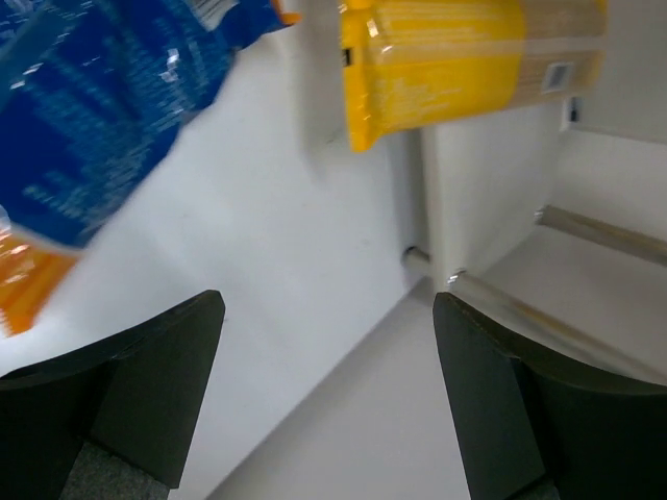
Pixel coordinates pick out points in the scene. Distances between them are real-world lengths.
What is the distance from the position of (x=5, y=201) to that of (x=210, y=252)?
138 mm

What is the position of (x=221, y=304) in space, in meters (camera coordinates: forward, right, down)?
(0.150, -0.044, 0.021)

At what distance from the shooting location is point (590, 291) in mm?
434

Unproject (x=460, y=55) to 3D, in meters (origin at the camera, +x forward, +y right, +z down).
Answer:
(0.261, 0.075, -0.123)

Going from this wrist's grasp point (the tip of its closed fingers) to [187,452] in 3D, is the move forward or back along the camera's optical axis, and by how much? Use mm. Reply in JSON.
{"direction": "back", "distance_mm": 31}

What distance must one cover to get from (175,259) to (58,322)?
0.271 ft

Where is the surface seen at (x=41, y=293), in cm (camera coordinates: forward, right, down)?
(22.9, -17.1, 2.6)

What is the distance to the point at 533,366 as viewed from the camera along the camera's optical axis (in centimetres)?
8.0

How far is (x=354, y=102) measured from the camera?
0.808 feet

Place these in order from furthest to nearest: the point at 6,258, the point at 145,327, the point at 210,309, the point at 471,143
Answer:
the point at 471,143 > the point at 6,258 > the point at 210,309 > the point at 145,327

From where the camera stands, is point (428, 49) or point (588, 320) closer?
point (428, 49)

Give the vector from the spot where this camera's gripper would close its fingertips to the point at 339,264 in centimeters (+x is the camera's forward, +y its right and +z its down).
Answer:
(26.0, 0.2, -0.2)

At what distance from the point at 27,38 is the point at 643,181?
62.2cm

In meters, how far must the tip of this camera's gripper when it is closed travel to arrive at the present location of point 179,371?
0.056

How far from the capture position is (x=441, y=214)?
1.207 ft

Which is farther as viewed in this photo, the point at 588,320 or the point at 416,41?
the point at 588,320

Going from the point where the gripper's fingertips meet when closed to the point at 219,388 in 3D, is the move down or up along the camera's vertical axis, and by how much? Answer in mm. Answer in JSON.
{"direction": "down", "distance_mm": 110}

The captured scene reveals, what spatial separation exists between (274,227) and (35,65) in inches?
7.64

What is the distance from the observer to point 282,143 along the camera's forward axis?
319mm

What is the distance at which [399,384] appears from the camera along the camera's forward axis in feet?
1.481

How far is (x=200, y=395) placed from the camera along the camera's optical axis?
12.9 cm

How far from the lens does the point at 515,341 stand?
0.096 m

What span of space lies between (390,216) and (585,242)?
0.774ft

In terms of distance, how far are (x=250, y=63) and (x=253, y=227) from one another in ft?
0.403

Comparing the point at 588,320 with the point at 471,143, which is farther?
the point at 588,320

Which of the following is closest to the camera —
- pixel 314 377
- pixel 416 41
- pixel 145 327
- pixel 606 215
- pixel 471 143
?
pixel 145 327

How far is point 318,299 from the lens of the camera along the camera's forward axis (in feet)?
1.345
